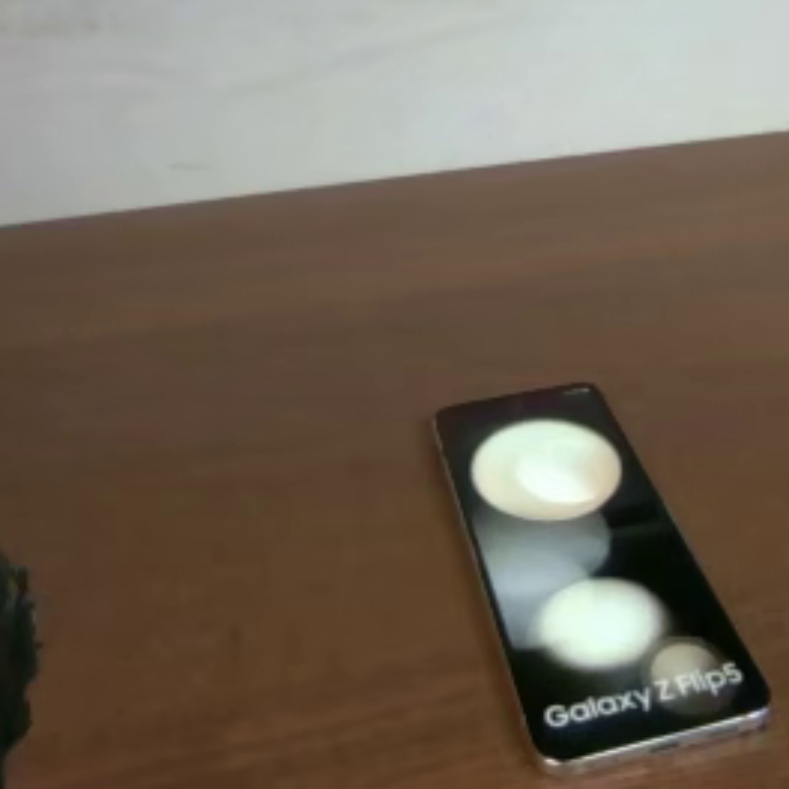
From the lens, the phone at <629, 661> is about 29.0 centimeters away.
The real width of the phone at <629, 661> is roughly 6.9 centimeters.
